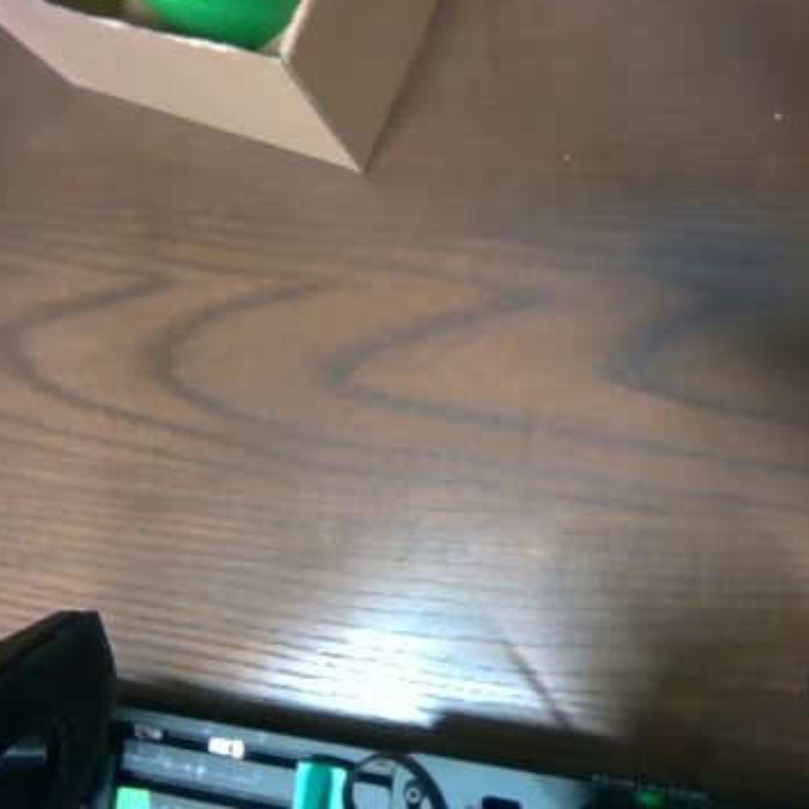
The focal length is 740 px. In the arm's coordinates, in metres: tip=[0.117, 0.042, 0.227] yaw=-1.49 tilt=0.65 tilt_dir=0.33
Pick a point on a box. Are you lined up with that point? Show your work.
Box: at (298, 97)
Where the gripper would land if lowered vertically: (561, 579)
Offset right in the image ≈ -0.100 m
Offset up in the image ≈ 0.200 m
Image right, in the arm's axes = (cos(yaw), sin(yaw)) = (cos(-1.49), sin(-1.49)) = (0.081, -0.997)
Image up, in the arm's axes = (-sin(yaw), cos(yaw)) = (0.997, 0.081)
Move = offset right × image right + offset up × image up = -0.100 × (0.081, -0.997) + 0.200 × (0.997, 0.081) = (0.191, 0.116) m
Goal = tip + move = (0.117, 0.042) + (0.191, 0.116) = (0.308, 0.158) m
Length of the move = √(0.191² + 0.116²) = 0.223 m
Lined up (within 0.02 m)? 0.223 ≥ 0.02, so no
